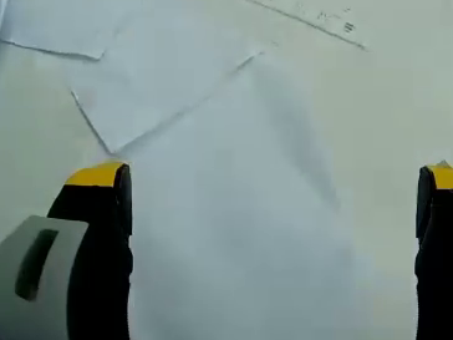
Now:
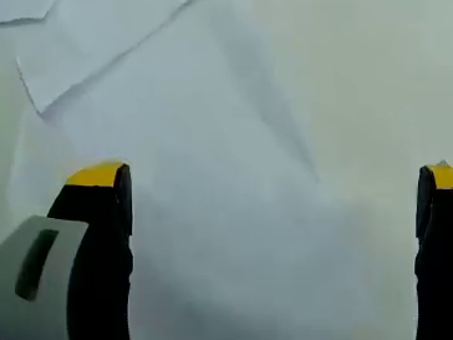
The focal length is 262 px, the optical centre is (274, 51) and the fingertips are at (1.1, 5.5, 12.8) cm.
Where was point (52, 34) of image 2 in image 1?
[109, 75]
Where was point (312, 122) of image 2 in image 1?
[338, 178]
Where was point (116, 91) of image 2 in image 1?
[179, 143]
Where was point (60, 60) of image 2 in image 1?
[120, 105]
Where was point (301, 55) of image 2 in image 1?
[331, 121]
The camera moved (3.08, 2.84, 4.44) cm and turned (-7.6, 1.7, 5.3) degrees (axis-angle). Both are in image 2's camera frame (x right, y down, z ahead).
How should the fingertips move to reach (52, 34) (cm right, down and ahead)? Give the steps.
Match in image 1: (109, 75)
Lens distortion: too large to triangulate
Depth ≈ 18.3 cm
Right of the camera ≈ -21.1 cm
Down from the camera ≈ -1.7 cm
From the fingertips = (right, down, depth) − fingertips = (-21.1, -1.7, 18.3) − (1.1, 5.5, 12.8) = (-22.2, -7.2, 5.5) cm
Is that point where the fingertips would close? no
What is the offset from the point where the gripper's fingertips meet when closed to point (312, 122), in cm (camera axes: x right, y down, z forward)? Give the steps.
Match in image 1: (338, 178)
Lens distortion: too large to triangulate
Depth ≈ 16.5 cm
Right of the camera ≈ 2.5 cm
Down from the camera ≈ 4.6 cm
From the fingertips = (right, down, depth) − fingertips = (2.5, 4.6, 16.5) − (1.1, 5.5, 12.8) = (1.4, -0.9, 3.7) cm
Is that point where the fingertips would close? no
